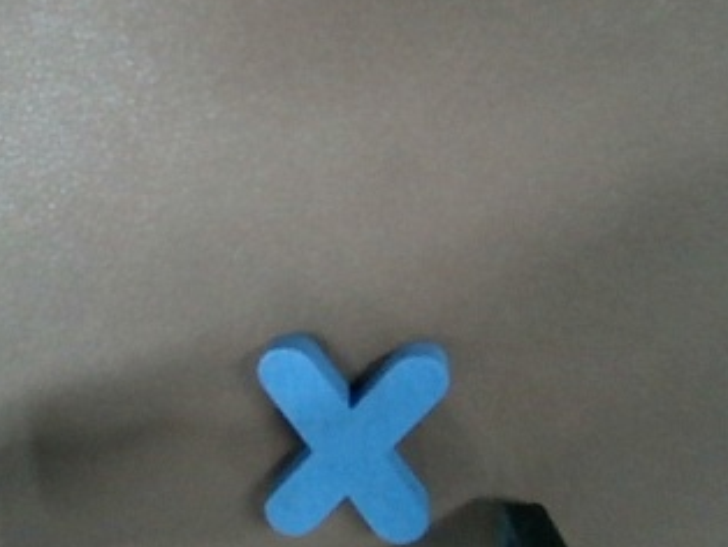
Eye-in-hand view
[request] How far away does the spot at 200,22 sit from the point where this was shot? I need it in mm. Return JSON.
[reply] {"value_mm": 135}
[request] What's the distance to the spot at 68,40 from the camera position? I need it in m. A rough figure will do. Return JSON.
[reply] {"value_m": 0.14}
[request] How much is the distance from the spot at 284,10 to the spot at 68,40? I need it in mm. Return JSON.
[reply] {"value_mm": 34}
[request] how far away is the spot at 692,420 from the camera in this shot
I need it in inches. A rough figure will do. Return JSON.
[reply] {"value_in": 6}
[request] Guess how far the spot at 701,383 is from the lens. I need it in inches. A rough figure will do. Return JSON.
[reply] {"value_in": 6}
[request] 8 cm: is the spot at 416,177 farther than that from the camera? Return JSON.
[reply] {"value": true}
